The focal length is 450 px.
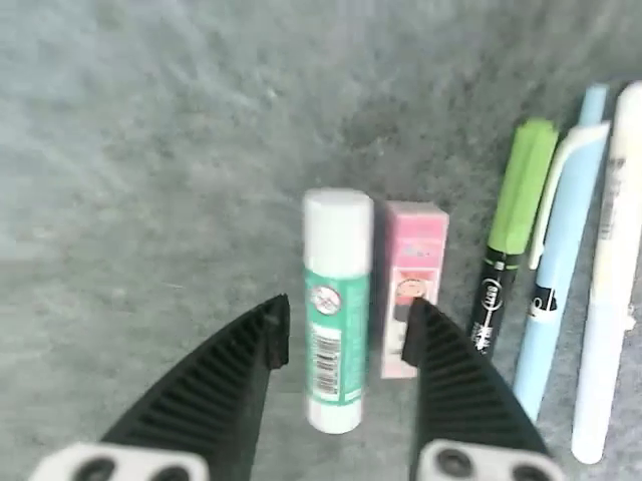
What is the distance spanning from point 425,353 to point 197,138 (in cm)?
9.3

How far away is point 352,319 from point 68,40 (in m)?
0.12

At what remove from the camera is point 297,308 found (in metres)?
0.16

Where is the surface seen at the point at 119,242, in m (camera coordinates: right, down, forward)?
(-0.070, 0.000, 0.152)

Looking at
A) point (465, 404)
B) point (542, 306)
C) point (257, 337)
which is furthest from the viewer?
point (542, 306)

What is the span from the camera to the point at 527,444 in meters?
0.08

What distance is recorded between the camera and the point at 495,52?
0.14 m

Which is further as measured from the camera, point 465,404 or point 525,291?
point 525,291

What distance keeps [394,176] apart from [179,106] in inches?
2.77

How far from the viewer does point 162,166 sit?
14.4 cm

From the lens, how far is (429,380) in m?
0.10

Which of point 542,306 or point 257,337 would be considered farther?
point 542,306

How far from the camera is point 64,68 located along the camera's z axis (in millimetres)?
133

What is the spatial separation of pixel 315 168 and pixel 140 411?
3.44 inches

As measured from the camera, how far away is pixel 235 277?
0.16 meters

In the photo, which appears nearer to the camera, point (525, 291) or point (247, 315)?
point (247, 315)

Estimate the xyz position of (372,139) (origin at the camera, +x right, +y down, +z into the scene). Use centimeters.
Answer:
(1.3, -3.2, 14.3)

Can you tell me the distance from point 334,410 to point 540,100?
4.79 inches

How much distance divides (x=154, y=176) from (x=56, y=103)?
1.36 inches

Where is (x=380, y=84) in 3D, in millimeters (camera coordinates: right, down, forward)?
(15, -47, 138)

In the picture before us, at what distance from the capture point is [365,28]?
0.13 metres

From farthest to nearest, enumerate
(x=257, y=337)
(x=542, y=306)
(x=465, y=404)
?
(x=542, y=306), (x=257, y=337), (x=465, y=404)

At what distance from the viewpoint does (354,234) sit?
0.447ft
